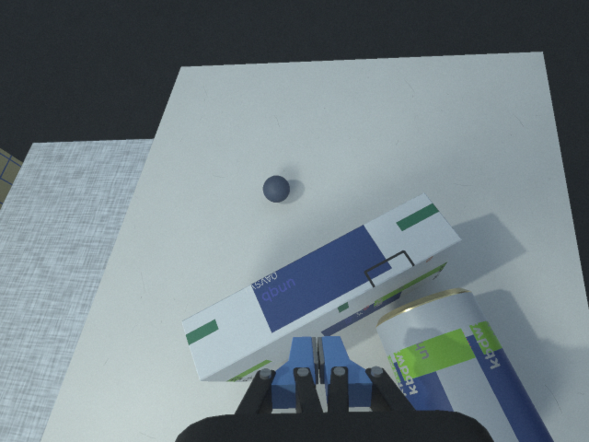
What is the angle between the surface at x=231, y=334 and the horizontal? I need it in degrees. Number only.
0

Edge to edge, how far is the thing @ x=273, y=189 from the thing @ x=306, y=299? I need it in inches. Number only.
3.7

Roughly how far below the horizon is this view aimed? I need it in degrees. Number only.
63

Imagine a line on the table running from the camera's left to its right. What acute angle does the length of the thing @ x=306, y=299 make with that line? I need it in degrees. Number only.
26

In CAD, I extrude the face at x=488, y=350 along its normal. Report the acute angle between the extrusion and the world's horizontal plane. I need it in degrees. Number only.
57

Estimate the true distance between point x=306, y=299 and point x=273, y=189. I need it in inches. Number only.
5.8

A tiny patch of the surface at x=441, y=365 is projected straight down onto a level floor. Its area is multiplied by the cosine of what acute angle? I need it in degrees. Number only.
18

